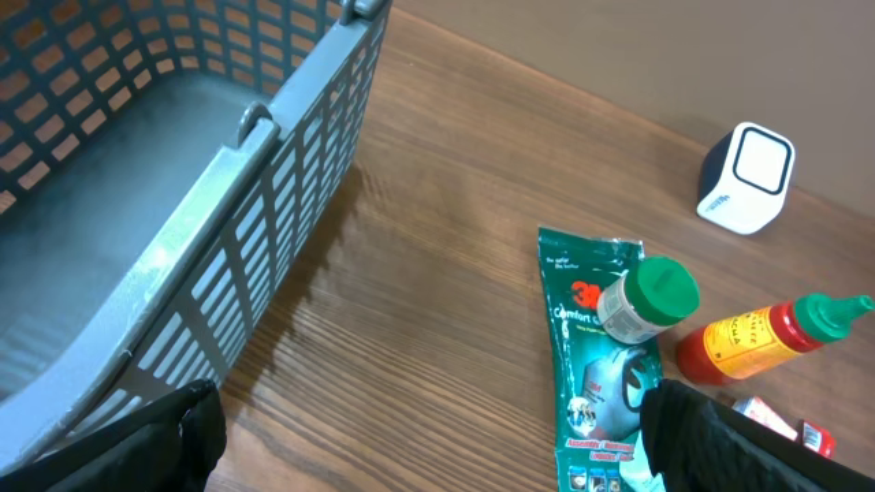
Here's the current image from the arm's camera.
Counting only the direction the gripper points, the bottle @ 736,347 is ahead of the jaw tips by 265 millimeters.
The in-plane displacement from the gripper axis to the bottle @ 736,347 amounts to 283 millimeters to the right and 199 millimeters down.
